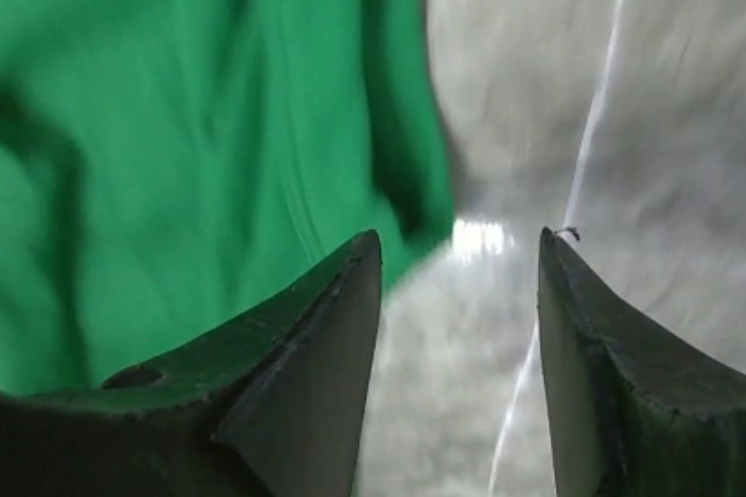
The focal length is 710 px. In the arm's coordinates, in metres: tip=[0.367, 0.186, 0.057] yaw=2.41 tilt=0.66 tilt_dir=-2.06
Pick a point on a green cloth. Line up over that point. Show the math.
Green cloth: at (161, 87)
Going straight down, the gripper lands at: (494, 195)
Error right in the picture ≈ -0.089 m
Error up in the picture ≈ 0.029 m
Picture right, in the arm's axes = (cos(yaw), sin(yaw)) = (cos(2.41), sin(2.41)) = (-0.744, 0.668)
Picture up, in the arm's axes = (-sin(yaw), cos(yaw)) = (-0.668, -0.744)
Move = error right × picture right + error up × picture up = -0.089 × (-0.744, 0.668) + 0.029 × (-0.668, -0.744) = (0.047, -0.081) m
Target = tip + move = (0.367, 0.186) + (0.047, -0.081) = (0.414, 0.105) m
Length of the move = √(0.047² + (-0.081)²) = 0.094 m
Lined up already (within 0.02 m)? 0.094 ≥ 0.02, so no
